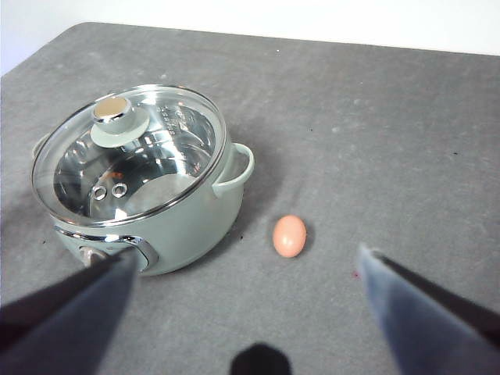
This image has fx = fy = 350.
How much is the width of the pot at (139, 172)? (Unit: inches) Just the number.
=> 9
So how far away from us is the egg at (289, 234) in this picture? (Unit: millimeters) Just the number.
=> 438
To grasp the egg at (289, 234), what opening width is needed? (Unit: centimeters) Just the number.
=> 4
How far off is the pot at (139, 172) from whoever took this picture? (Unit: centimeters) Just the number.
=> 52
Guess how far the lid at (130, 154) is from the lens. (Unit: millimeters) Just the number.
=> 504
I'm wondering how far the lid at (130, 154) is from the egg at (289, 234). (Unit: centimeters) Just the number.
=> 25
